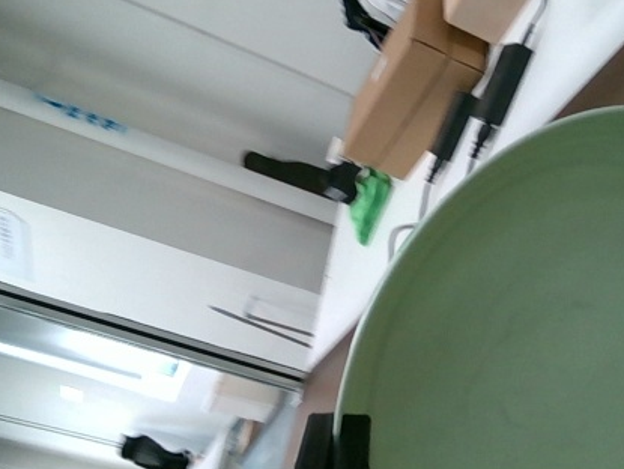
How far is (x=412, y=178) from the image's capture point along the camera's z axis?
1.06 metres

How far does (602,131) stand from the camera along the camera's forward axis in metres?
0.15

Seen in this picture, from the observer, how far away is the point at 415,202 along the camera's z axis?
0.99 meters

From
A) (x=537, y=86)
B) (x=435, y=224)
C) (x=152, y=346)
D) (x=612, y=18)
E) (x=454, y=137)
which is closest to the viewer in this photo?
(x=435, y=224)

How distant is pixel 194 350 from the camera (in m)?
1.31

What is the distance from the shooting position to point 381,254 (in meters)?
1.08

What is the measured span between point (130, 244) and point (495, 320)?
2.85m

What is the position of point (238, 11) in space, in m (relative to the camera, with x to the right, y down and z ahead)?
(-0.301, -0.926, 2.445)

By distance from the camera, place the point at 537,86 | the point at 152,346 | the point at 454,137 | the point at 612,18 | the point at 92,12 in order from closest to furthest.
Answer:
the point at 612,18
the point at 537,86
the point at 454,137
the point at 152,346
the point at 92,12

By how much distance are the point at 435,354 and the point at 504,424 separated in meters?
0.03

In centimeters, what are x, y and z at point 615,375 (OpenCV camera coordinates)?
(9.5, 4.4, 17.3)

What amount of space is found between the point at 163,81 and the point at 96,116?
42.3 centimetres

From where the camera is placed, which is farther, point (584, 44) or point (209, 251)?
point (209, 251)

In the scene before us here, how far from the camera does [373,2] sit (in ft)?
5.48

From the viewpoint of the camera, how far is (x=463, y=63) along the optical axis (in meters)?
0.86

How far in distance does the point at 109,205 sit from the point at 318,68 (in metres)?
1.18

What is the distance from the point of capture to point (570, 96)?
1.960 ft

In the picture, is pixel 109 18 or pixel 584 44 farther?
pixel 109 18

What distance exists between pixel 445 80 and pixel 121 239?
2268mm

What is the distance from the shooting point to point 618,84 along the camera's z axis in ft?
1.69

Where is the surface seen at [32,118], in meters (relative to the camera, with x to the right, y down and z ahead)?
(-1.342, -0.564, 2.951)

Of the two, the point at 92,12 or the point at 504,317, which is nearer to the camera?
the point at 504,317

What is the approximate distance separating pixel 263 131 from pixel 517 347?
281.2 cm
